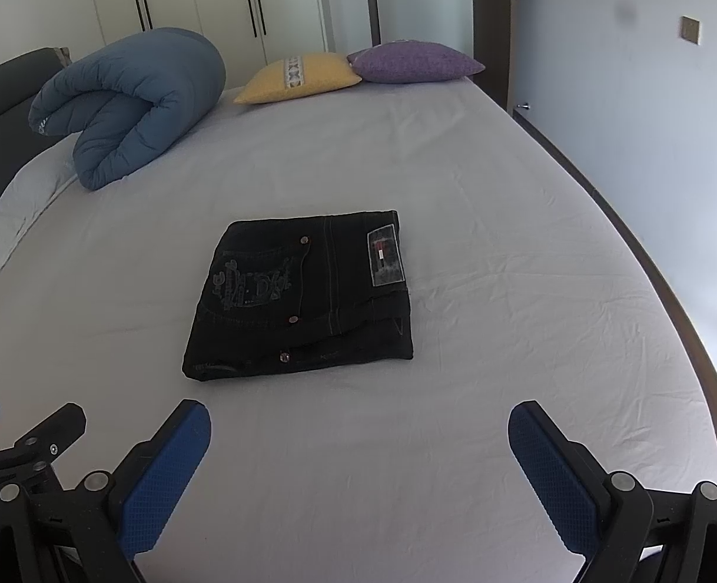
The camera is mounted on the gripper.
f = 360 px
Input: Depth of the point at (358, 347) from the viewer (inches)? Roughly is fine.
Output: Estimated at 13 inches.
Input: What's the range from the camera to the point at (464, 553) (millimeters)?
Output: The depth is 211 millimeters.
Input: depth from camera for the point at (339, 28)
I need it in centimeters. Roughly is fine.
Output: It's 228 centimeters away.
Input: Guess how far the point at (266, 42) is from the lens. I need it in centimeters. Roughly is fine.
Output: Depth: 200 centimeters.
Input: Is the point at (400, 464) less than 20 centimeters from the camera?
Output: no
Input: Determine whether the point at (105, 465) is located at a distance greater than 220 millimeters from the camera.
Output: yes
